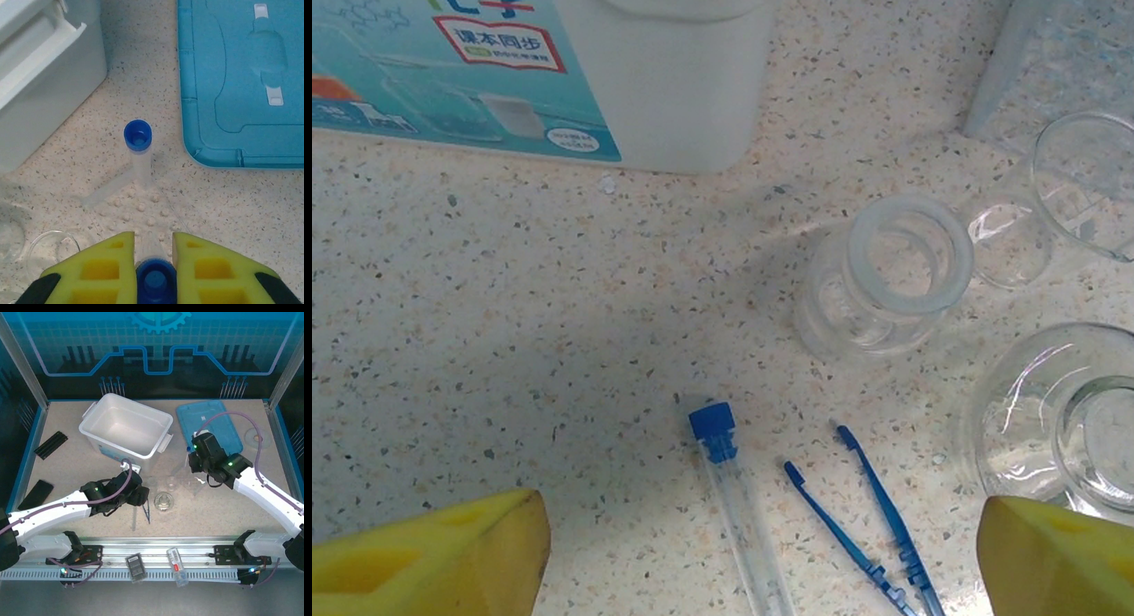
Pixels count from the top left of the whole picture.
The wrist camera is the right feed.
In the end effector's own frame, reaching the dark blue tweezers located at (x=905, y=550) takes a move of 2.1 inches to the right, 3.5 inches down and 2.8 inches forward.
